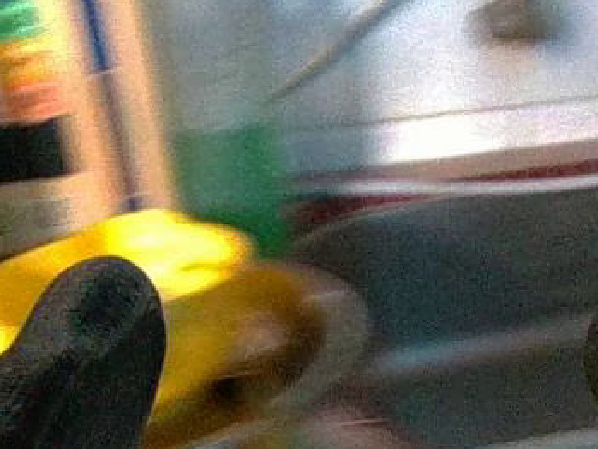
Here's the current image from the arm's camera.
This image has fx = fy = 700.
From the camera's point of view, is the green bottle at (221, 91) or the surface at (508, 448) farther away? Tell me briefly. The green bottle at (221, 91), by depth.
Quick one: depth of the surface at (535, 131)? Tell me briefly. Approximately 62 cm.
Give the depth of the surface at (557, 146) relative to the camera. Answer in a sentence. Its depth is about 61 cm.
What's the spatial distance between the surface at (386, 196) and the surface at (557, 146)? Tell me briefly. Around 19 cm.
